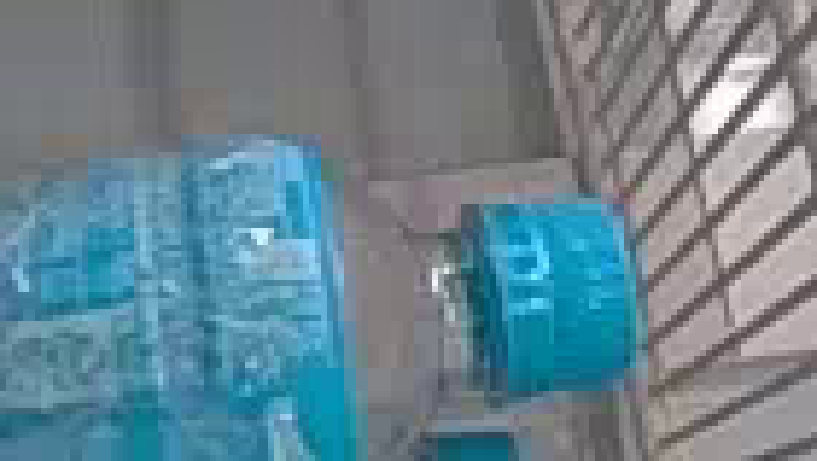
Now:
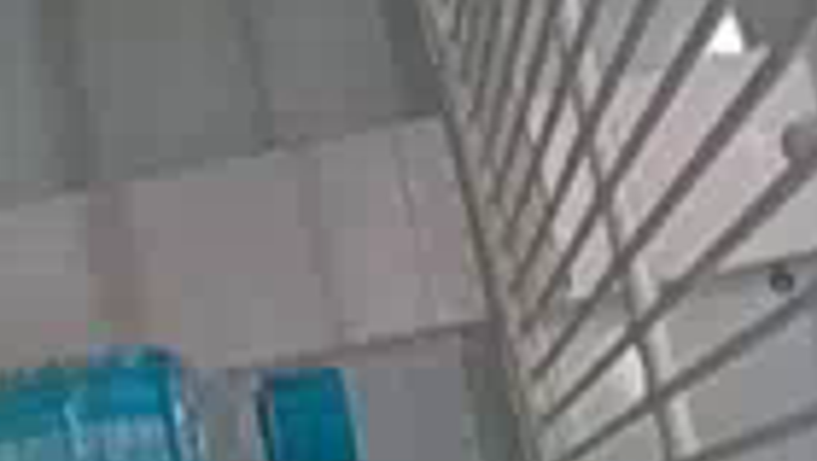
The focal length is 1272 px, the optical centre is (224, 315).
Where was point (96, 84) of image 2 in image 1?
[195, 96]
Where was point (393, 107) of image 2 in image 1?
[512, 151]
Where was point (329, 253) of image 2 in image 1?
hidden
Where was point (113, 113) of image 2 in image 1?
[212, 129]
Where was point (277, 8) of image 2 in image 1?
[394, 30]
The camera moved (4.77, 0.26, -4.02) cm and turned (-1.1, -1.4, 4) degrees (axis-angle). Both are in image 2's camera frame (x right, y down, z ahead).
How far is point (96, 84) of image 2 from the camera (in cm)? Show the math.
Same point in image 1: (195, 96)
Lens distortion: small
With the camera's turn undone = (195, 96) rotated by (1.1, 1.4, -4) degrees = (210, 72)
Disparity in x = 210 - 96 = 114 px
Pixels from centre = 210 - 224 = -14 px
Depth = (focal length * move right - pixels from centre * move ahead) / disparity = (1272 * 4.77 - (-14) * (-4.02)) / 114 = (6067.44 - 56.28) / 114 = 6011.16 / 114 = 52.7 cm
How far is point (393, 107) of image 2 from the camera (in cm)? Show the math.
Same point in image 1: (512, 151)
Lens distortion: small
With the camera's turn undone = (512, 151) rotated by (1.1, 1.4, -4) degrees = (533, 104)
Disparity in x = 533 - 393 = 140 px
Pixels from centre = 533 - 224 = 309 px
Depth = (focal length * move right - pixels from centre * move ahead) / disparity = (1272 * 4.77 - 309 * (-4.02)) / 140 = (6067.44 - (-1242.18)) / 140 = 7309.62 / 140 = 52.2 cm
